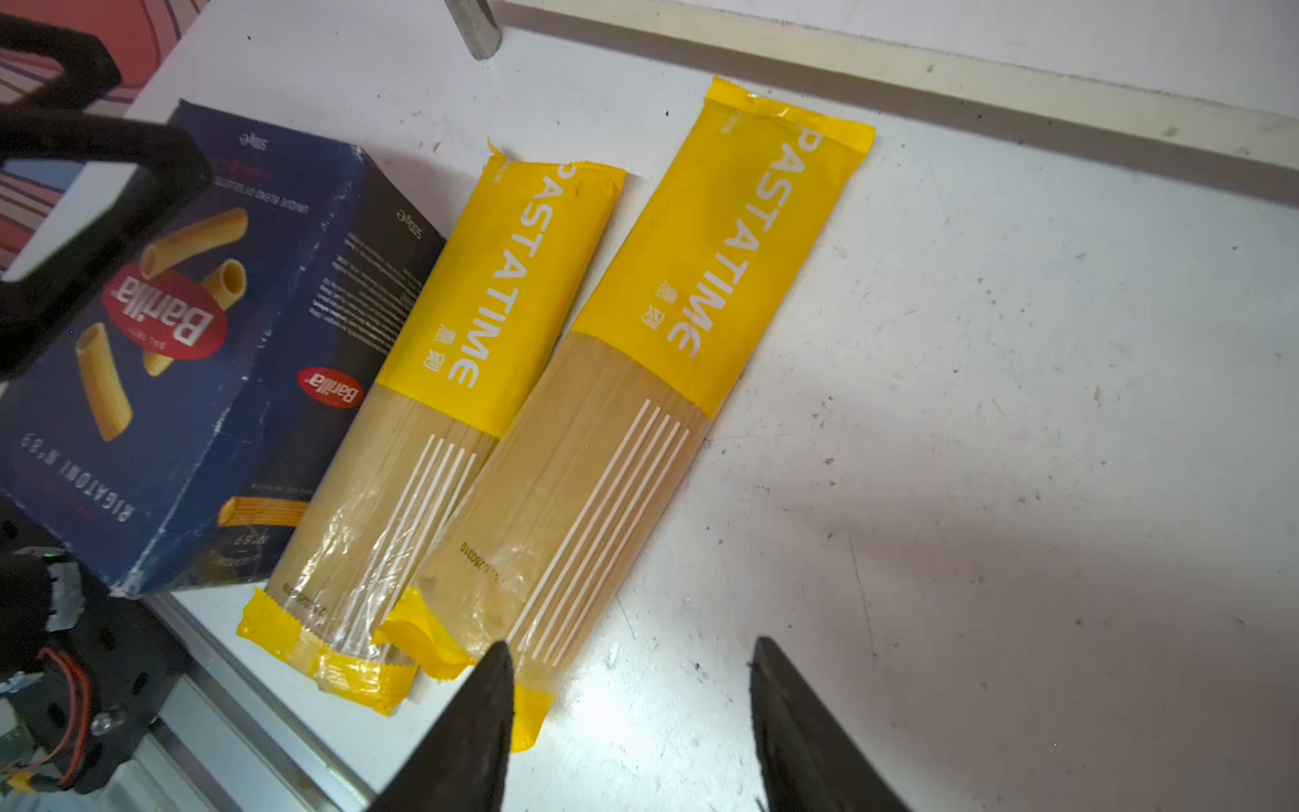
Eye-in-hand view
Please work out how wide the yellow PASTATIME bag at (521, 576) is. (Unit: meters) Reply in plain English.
That'd be about 0.077 metres.
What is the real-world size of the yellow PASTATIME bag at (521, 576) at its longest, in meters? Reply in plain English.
Probably 0.286 metres.
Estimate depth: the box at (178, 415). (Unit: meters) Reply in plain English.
The depth is 0.195 metres.
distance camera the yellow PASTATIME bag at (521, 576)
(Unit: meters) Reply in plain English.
Somewhere near 0.182 metres.
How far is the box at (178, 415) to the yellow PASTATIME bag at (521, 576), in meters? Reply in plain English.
I get 0.162 metres.
